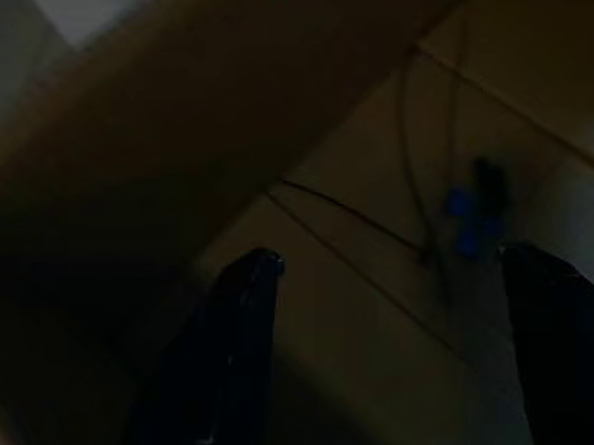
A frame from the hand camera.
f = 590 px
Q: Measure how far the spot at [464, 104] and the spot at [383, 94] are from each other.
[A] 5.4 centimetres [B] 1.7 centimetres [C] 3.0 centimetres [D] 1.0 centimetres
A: A
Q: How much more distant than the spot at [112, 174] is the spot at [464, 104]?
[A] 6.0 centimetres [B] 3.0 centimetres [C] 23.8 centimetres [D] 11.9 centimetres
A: D
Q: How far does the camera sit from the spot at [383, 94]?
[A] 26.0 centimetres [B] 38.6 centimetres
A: B
